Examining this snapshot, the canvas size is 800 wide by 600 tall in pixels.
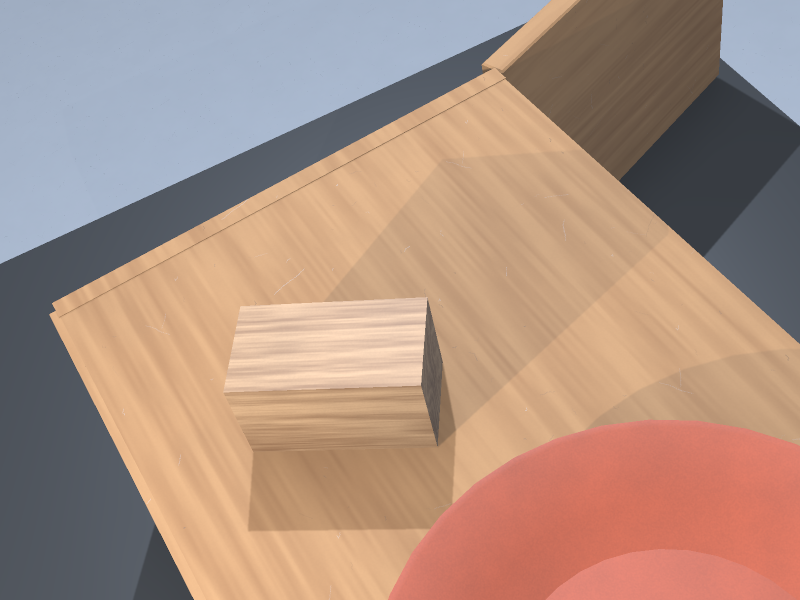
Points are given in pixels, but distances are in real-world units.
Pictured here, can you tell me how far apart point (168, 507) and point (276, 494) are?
0.147 feet

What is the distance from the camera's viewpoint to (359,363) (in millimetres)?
442

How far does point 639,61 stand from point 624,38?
0.032m

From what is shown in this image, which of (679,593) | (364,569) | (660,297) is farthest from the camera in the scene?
(660,297)

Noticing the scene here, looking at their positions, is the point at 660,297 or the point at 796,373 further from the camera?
the point at 660,297

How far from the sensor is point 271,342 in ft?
1.494

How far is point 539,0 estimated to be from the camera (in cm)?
223.6

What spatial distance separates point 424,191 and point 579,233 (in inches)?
3.14

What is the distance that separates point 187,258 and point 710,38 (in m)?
0.412

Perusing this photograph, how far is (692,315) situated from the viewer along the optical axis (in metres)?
0.484

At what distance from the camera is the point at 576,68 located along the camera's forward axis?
0.657 metres

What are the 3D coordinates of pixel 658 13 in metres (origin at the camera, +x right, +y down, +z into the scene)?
(0.157, -0.174, 0.703)

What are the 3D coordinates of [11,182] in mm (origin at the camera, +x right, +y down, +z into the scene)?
(-725, -219, 2160)

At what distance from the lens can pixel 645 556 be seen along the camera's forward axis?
416 mm

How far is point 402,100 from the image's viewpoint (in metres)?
0.856

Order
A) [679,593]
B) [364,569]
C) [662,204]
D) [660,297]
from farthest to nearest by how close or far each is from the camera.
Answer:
1. [662,204]
2. [660,297]
3. [364,569]
4. [679,593]

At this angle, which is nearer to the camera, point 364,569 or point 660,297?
point 364,569

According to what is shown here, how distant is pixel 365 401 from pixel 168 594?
25.5 centimetres

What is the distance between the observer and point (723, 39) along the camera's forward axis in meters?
2.080

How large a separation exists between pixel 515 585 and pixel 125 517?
1.069ft

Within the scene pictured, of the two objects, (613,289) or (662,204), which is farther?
(662,204)

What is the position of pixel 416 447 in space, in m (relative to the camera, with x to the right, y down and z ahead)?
(0.007, 0.059, 0.465)

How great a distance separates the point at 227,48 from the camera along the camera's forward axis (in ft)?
7.566
